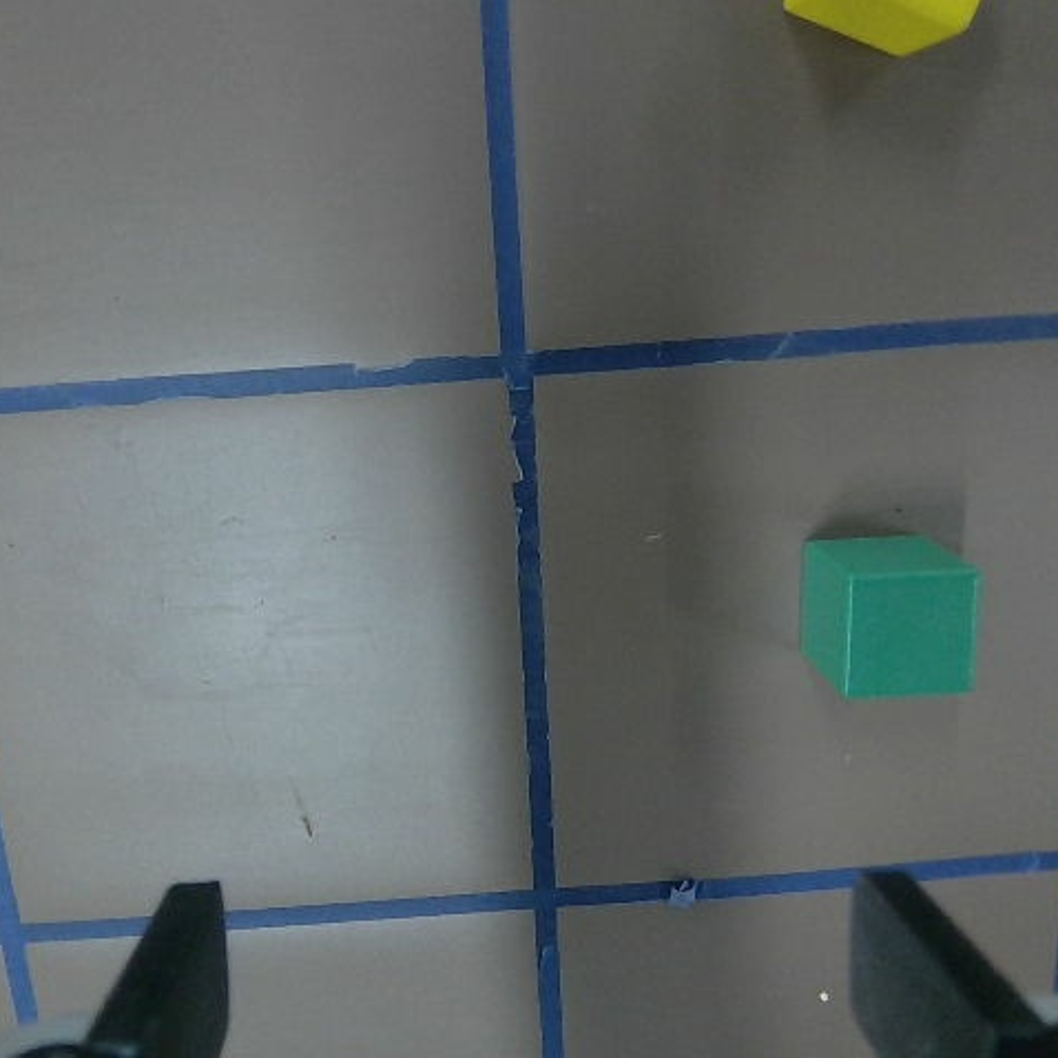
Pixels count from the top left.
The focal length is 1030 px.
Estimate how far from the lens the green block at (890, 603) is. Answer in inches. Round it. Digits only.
15
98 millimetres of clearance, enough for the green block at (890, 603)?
yes
